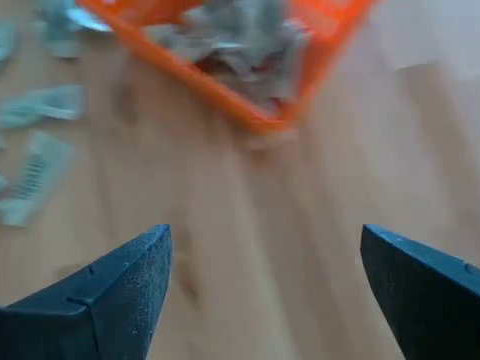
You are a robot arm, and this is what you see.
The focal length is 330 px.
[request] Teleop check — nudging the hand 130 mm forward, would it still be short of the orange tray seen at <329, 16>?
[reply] yes
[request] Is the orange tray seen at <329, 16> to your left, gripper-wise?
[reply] no
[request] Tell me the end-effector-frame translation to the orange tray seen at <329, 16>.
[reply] right 54 mm, then up 85 mm, then forward 166 mm
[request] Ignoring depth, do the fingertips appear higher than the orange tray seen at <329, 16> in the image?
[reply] no
